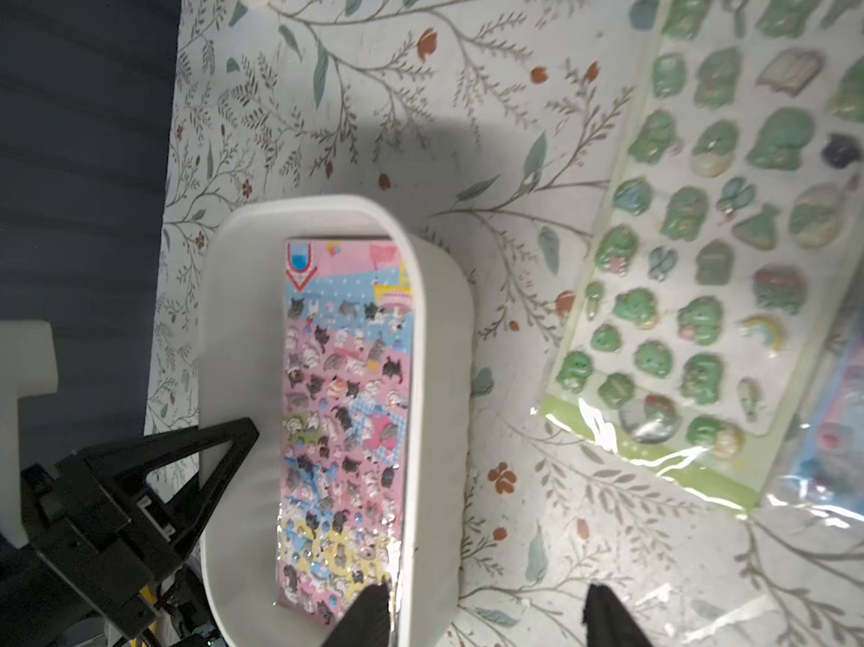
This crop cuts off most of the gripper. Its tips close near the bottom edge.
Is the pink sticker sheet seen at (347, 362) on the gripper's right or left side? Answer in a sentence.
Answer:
To line up with the pink sticker sheet seen at (347, 362), the gripper must shift left.
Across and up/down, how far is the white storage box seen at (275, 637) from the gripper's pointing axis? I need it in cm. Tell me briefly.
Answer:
Shift 13.5 centimeters left and 17.2 centimeters down.
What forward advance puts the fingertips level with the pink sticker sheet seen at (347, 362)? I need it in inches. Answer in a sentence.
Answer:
Along the tool axis, the pink sticker sheet seen at (347, 362) sits beyond the tool tip by 6.2 inches.
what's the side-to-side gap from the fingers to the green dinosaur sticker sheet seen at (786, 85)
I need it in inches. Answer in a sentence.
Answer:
Compared with the fingertips, the green dinosaur sticker sheet seen at (786, 85) sits off to the side by 4.2 inches right.
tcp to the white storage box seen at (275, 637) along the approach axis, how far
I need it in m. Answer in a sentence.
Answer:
Moving straight along its axis, the tool tip reaches the level of the white storage box seen at (275, 637) after 0.105 meters.
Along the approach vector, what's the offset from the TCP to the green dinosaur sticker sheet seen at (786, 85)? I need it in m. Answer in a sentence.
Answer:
To be level with the green dinosaur sticker sheet seen at (786, 85), the gripper must still advance 0.118 meters.
